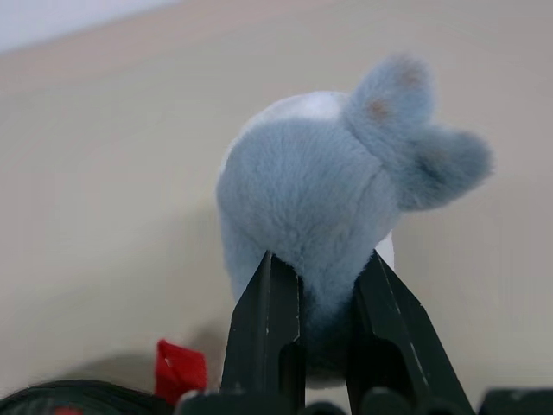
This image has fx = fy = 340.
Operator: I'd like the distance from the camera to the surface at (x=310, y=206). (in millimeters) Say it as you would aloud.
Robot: seventy millimetres
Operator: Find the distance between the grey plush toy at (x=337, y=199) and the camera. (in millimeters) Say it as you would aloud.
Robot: sixty-nine millimetres
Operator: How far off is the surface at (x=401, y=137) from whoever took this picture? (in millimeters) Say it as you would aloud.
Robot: seventy-two millimetres
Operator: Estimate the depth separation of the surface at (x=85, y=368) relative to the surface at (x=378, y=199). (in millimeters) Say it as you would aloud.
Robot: one hundred three millimetres
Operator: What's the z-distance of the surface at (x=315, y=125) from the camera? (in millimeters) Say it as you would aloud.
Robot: seventy-five millimetres
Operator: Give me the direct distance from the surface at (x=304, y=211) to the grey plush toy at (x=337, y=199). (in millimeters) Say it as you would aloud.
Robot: seven millimetres
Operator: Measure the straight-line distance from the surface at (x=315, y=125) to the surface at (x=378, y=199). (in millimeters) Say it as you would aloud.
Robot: twenty-one millimetres
